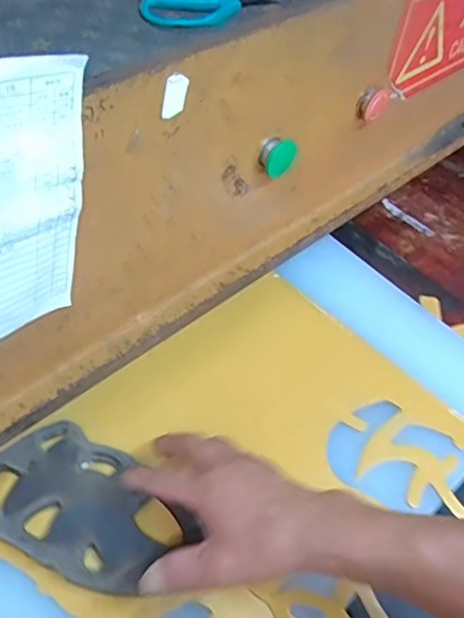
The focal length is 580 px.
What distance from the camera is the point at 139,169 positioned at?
17.41 inches

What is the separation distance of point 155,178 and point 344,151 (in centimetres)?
28.0

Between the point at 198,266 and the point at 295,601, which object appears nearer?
the point at 295,601

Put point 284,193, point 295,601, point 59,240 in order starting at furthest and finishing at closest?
point 284,193 > point 295,601 > point 59,240

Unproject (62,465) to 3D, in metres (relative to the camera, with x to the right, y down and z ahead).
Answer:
(-0.153, 0.141, 0.524)

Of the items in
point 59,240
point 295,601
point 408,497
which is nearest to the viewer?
point 59,240

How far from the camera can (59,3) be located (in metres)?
0.479

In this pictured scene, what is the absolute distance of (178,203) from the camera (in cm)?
50.2

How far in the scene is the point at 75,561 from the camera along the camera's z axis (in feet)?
1.570

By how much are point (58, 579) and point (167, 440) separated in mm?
143

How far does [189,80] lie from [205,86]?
0.023m

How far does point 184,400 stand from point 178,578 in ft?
1.016

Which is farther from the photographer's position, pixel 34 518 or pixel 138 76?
pixel 34 518

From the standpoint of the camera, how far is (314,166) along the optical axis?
0.645 meters

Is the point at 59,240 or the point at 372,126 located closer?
the point at 59,240

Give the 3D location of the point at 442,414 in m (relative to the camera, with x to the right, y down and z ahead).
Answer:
(0.215, 0.108, 0.604)

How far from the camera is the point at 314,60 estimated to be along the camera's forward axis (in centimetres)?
52.5

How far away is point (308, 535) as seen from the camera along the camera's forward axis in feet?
1.285

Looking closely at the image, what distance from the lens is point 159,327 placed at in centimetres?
57.6

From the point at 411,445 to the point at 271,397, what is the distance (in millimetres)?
175

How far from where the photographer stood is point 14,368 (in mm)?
492

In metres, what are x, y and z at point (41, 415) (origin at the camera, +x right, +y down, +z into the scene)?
(-0.171, 0.095, 0.517)

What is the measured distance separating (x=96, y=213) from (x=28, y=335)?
121 millimetres
